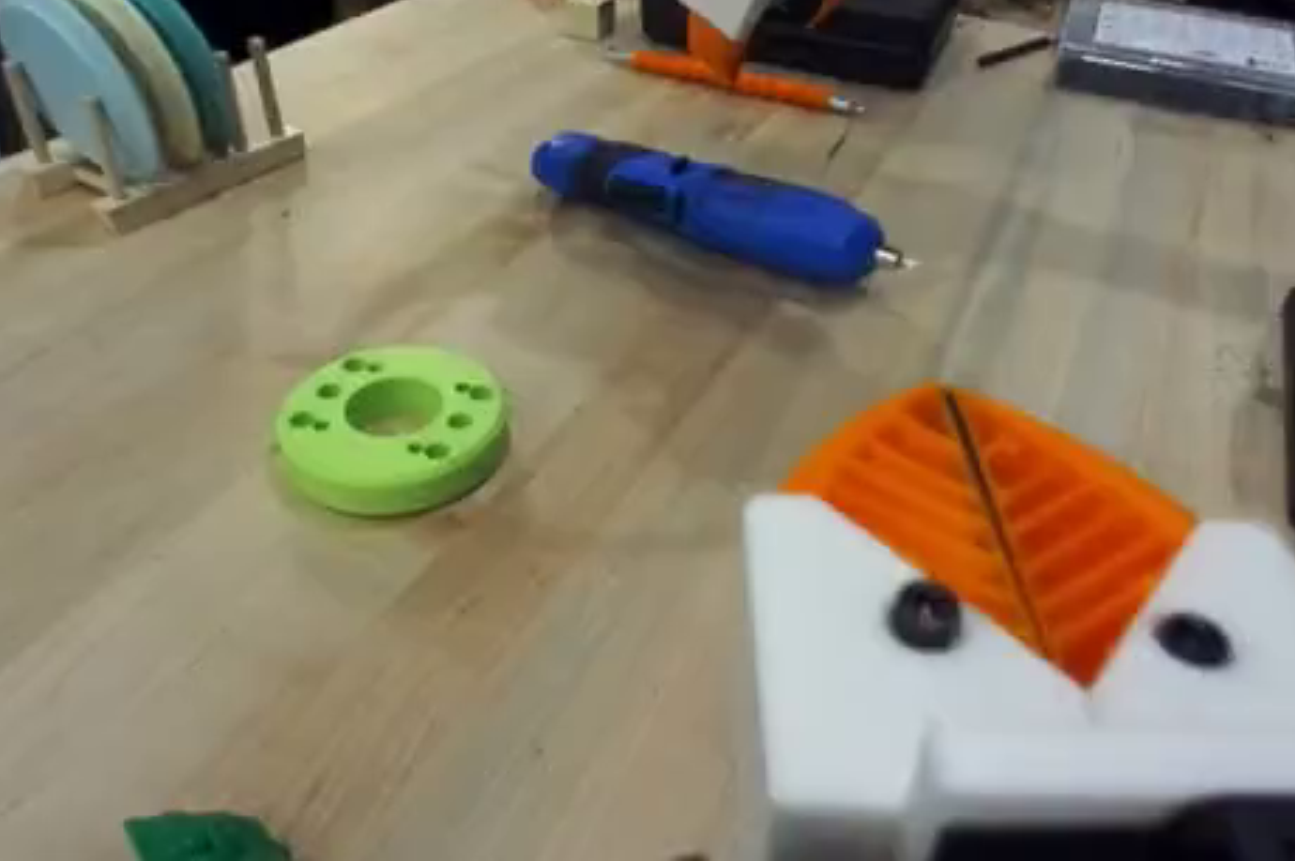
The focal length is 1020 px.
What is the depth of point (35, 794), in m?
0.293
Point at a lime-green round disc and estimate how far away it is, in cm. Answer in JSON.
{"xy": [392, 420], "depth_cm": 42.5}
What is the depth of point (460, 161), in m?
0.635
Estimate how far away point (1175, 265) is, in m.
0.588
